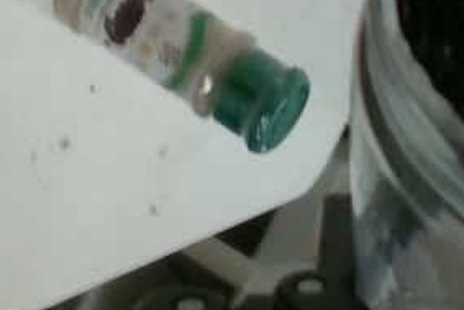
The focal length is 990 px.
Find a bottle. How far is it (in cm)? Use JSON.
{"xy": [210, 63], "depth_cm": 37.3}
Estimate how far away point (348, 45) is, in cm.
73.8
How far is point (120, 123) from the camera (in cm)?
49.5
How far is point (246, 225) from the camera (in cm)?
133.4
